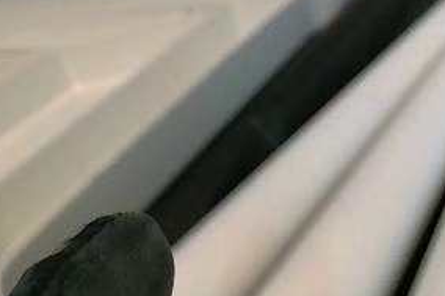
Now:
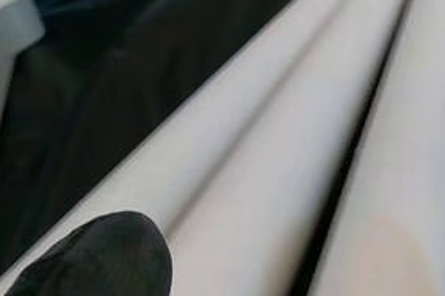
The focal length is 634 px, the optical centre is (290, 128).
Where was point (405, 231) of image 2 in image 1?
out of view
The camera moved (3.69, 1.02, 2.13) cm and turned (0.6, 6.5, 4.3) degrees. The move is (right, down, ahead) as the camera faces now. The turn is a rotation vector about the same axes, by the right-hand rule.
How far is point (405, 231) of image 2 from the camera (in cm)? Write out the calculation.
Same point in image 1: out of view, so can't triangulate
Depth ≈ 16.4 cm
